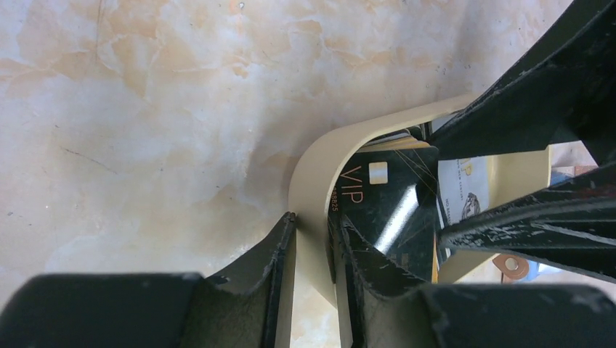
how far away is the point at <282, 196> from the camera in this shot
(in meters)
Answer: about 0.165 meters
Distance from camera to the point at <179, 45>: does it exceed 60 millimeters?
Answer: yes
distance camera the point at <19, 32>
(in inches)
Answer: about 4.1 inches
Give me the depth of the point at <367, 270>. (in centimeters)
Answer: about 7.6 centimeters
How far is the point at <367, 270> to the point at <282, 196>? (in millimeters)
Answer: about 95 millimeters
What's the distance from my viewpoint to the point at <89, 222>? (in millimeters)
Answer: about 123 millimeters
